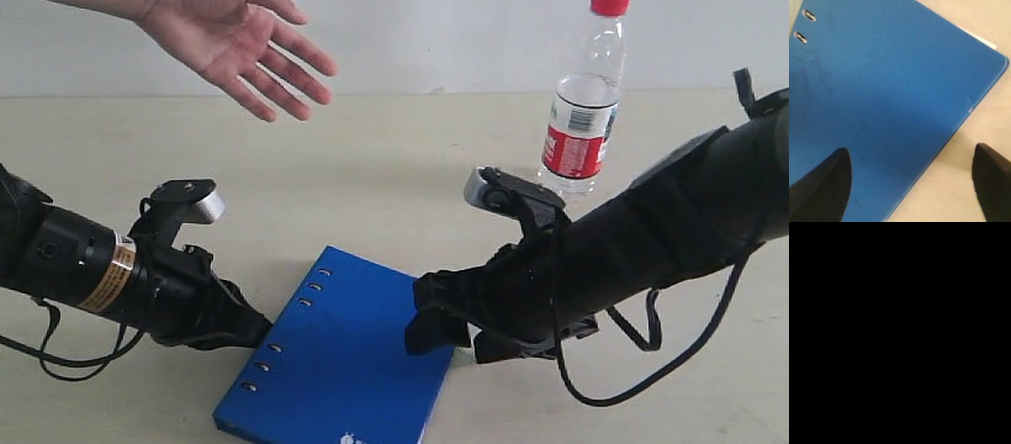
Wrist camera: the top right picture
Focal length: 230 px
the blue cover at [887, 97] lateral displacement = 1.5 centimetres to the left
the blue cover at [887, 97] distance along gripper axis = 3.4 centimetres
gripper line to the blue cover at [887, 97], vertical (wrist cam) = 2.6 centimetres up
